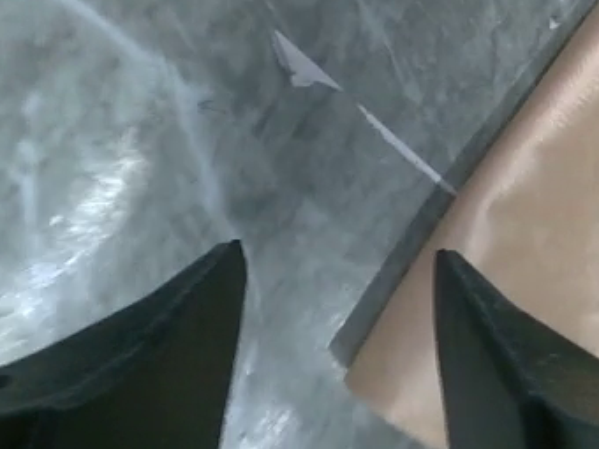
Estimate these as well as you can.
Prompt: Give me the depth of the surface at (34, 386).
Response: 0.078m

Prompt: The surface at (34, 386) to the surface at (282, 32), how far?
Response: 0.168m

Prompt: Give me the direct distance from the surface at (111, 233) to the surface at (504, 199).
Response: 0.134m

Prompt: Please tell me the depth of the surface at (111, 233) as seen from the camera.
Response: 0.229m

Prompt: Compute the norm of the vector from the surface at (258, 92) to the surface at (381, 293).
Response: 0.081m

